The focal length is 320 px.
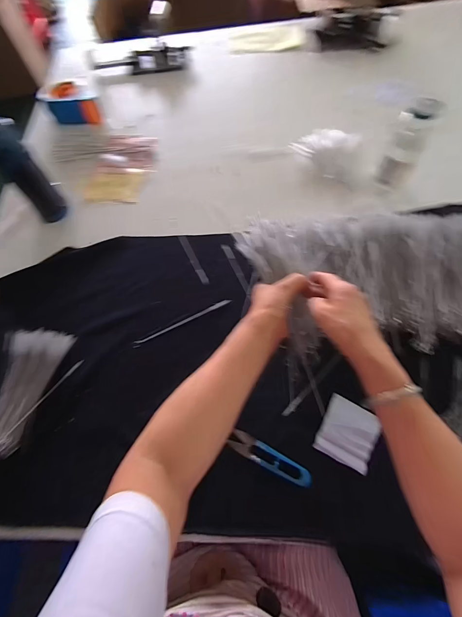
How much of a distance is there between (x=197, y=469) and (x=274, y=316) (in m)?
0.196

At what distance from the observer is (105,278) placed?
21.41 inches

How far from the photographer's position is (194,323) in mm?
535

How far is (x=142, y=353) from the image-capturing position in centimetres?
51.4

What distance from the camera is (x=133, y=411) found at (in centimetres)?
50.0

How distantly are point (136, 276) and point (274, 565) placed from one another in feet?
1.535

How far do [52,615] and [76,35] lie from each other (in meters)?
2.775

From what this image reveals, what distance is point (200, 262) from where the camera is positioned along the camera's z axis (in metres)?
0.563

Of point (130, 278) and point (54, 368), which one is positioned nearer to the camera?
point (54, 368)

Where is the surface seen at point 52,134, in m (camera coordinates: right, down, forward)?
(-0.428, -0.417, 0.694)

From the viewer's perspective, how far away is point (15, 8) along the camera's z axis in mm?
1318

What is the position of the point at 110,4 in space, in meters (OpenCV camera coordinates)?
(-0.544, -1.367, 1.272)

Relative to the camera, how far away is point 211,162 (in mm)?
648

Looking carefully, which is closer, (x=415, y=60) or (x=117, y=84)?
(x=415, y=60)

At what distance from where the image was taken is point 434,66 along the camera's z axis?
69.1 centimetres

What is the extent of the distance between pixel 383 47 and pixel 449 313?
27.08 inches

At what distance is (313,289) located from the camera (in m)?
0.458

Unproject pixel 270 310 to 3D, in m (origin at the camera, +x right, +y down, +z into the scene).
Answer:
(0.049, 0.000, 0.411)

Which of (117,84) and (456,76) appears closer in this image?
(456,76)

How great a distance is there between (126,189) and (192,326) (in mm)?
323

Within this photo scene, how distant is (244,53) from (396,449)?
944 millimetres

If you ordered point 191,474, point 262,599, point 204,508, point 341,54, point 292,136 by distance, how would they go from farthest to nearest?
point 341,54
point 292,136
point 204,508
point 262,599
point 191,474

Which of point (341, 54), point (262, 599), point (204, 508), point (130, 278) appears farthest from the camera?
point (341, 54)
